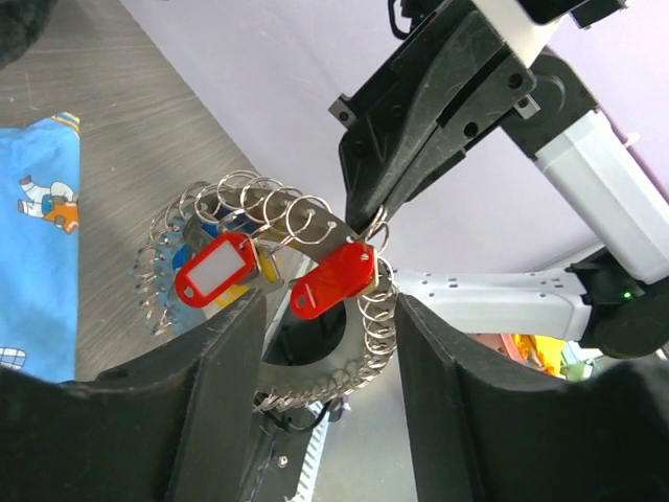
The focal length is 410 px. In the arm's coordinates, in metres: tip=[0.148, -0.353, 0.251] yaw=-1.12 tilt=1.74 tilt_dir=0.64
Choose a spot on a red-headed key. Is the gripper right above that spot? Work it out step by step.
Red-headed key: at (347, 271)
Spot straight below the gripper: (25, 491)
Error right in the image ~ 0.017 m
Error up in the image ~ 0.034 m
Image right, in the arm's axes = (cos(yaw), sin(yaw)) = (cos(-1.12), sin(-1.12)) = (0.436, -0.900)
Image up, in the arm's axes = (-sin(yaw), cos(yaw)) = (0.900, 0.436)
Move = error right * image right + error up * image up = 0.017 * (0.436, -0.900) + 0.034 * (0.900, 0.436) = (0.038, 0.000) m
Goal = tip + move = (0.148, -0.353) + (0.038, 0.000) = (0.186, -0.353) m
Distance to move = sqrt(0.038**2 + 0.000**2) = 0.038 m
Lined up (within 0.02 m)? 0.038 >= 0.02, so no
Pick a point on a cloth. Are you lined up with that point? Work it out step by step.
Cloth: at (40, 152)
Spot straight below the gripper: (25, 491)
Error right in the image ~ -0.136 m (measured parallel to the ground, though from here the point appears right of the landing spot)
Error up in the image ~ 0.216 m
Image right, in the arm's axes = (cos(yaw), sin(yaw)) = (cos(-1.12), sin(-1.12)) = (0.436, -0.900)
Image up, in the arm's axes = (-sin(yaw), cos(yaw)) = (0.900, 0.436)
Move = error right * image right + error up * image up = -0.136 * (0.436, -0.900) + 0.216 * (0.900, 0.436) = (0.135, 0.217) m
Goal = tip + move = (0.148, -0.353) + (0.135, 0.217) = (0.283, -0.136) m
Distance to move = sqrt(0.135**2 + 0.217**2) = 0.256 m
Lined up (within 0.02 m)? 0.256 >= 0.02, so no
